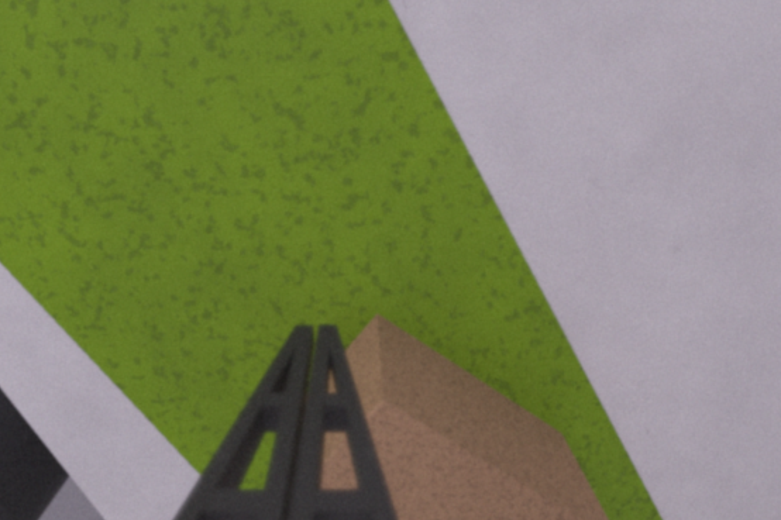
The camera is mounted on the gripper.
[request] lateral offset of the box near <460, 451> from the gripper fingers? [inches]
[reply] right: 2.0 inches
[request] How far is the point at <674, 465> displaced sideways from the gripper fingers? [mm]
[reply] right: 194 millimeters
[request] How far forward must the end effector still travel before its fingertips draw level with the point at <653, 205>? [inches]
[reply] around 4.1 inches
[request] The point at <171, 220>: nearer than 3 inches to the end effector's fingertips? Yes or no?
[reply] no
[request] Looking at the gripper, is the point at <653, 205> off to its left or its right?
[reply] right
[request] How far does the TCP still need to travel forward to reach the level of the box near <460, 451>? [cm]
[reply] around 4.4 centimeters
